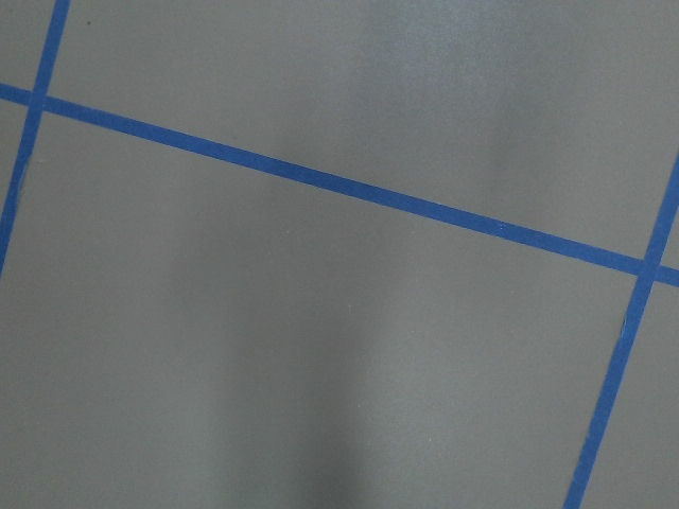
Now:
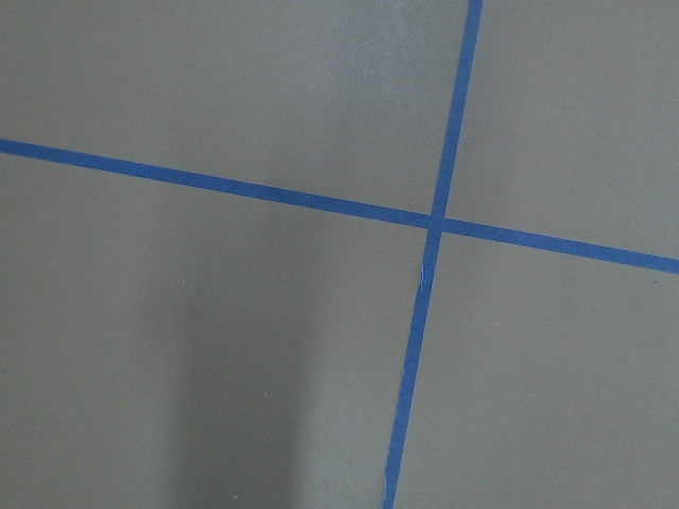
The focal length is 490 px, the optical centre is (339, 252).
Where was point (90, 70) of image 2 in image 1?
[263, 56]
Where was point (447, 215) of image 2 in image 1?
[662, 263]
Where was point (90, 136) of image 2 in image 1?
[259, 133]
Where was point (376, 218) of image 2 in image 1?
[577, 258]
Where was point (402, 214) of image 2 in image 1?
[609, 256]
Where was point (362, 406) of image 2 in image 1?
[536, 464]
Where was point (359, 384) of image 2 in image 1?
[535, 440]
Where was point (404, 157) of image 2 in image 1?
[620, 189]
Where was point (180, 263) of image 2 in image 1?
[349, 286]
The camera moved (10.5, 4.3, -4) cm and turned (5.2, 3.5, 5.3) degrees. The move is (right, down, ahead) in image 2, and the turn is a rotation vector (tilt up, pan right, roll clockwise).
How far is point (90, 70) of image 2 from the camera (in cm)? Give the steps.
In image 1: (263, 56)
Lens distortion: small
With the camera's turn undone = (263, 56) rotated by (-5.2, -3.5, -5.3) degrees = (219, 113)
Parallax in x = 219 - 90 = 129 px
Pixels from centre = 219 - 339 = -120 px
Depth = (focal length * move right - pixels from centre * move ahead) / parallax = (490 * 10.5 - (-120) * (-4)) / 129 = (5145 - 480) / 129 = 4665 / 129 = 36.2 cm
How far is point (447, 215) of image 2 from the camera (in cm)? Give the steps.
In image 1: (662, 263)
Lens distortion: small
With the camera's turn undone = (662, 263) rotated by (-5.2, -3.5, -5.3) degrees = (623, 279)
Parallax in x = 623 - 447 = 176 px
Pixels from centre = 623 - 339 = 284 px
Depth = (focal length * move right - pixels from centre * move ahead) / parallax = (490 * 10.5 - 284 * (-4)) / 176 = (5145 - (-1136)) / 176 = 6281 / 176 = 35.7 cm
